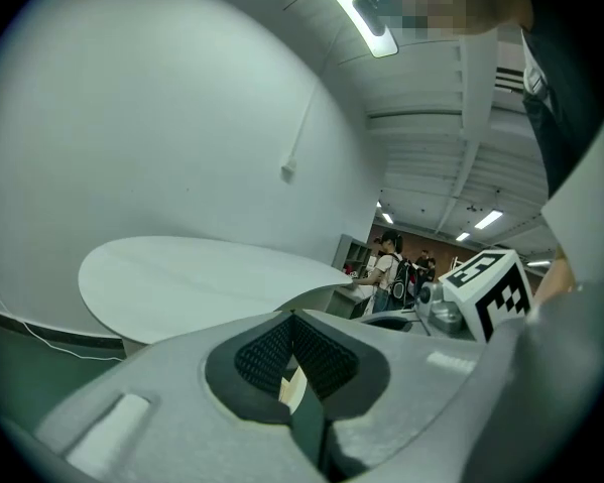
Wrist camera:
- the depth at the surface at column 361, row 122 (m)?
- 1.391 m
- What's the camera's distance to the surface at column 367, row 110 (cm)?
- 138.4 cm
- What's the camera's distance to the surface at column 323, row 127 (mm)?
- 1027 mm
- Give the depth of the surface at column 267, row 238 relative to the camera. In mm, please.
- 976 mm
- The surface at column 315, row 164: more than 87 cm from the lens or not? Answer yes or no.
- yes
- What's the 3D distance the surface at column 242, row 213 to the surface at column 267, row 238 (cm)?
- 24.6 cm
